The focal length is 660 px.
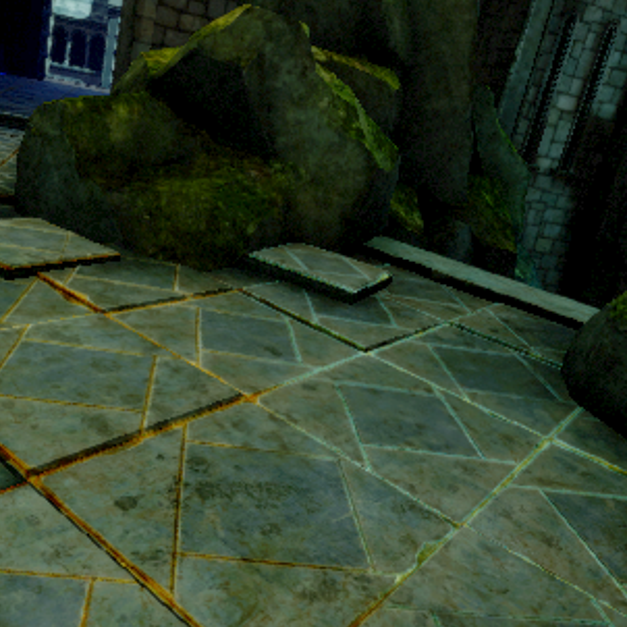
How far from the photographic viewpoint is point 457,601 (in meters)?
2.40

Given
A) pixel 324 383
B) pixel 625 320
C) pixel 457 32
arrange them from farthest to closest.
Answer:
pixel 457 32 → pixel 625 320 → pixel 324 383

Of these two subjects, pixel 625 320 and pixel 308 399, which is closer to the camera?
pixel 308 399

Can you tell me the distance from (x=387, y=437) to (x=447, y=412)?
2.05 ft

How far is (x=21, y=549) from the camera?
83.9 inches

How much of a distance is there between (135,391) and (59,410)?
422 millimetres

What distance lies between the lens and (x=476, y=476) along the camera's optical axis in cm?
334

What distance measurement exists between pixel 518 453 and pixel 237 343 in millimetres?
1739

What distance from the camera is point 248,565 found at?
232 centimetres

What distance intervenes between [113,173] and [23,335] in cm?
276

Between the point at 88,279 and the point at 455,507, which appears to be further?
the point at 88,279

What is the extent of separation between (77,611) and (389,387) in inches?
97.7

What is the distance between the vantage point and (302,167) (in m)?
6.65

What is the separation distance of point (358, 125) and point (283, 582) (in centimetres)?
546

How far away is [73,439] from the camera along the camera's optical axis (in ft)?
8.90

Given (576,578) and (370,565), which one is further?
(576,578)

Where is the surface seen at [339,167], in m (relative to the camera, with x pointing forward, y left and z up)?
(6.69, -0.24, 1.48)

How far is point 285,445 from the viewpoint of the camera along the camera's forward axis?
3.14 meters

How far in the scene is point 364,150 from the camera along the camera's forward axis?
22.2ft

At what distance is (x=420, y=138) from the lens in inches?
370

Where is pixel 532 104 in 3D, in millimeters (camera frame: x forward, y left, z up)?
(13885, -4414, 4270)

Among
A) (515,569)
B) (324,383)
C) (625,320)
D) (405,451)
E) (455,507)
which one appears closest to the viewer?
(515,569)

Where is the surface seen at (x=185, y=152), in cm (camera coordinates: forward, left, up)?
(636, 126, 157)
